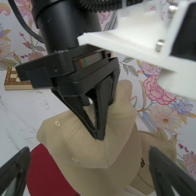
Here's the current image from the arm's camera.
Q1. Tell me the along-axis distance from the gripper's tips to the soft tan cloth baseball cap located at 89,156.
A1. about 36 millimeters

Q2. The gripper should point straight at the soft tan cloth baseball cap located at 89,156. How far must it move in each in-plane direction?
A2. 1 millimeter to the left, 54 millimeters down

